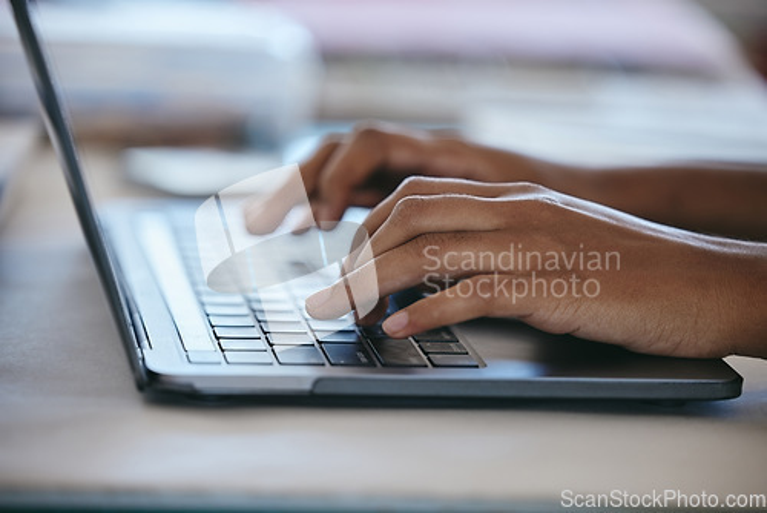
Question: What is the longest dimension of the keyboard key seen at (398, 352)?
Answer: 0.021 meters

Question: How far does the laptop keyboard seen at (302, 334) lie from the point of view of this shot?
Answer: 0.483 meters

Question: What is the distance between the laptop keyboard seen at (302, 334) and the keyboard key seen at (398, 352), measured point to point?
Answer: 0.036 meters

